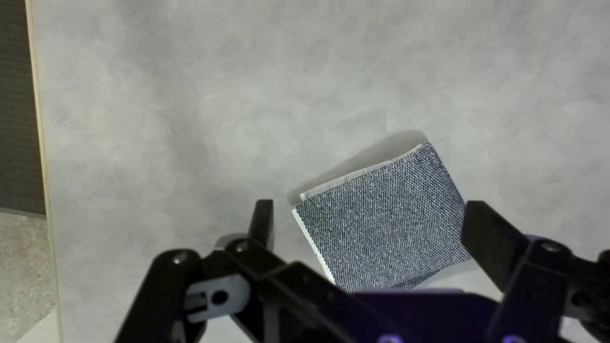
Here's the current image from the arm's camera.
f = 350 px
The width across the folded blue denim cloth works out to 21.5 cm.
